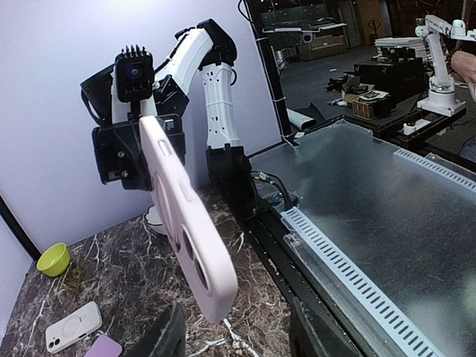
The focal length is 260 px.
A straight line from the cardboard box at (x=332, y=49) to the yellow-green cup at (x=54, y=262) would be 6.260 meters long.
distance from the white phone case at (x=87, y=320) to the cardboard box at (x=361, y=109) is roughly 3.161 meters
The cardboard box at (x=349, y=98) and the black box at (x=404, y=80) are 0.888 meters apart.
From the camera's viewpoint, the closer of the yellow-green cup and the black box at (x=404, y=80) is the yellow-green cup.
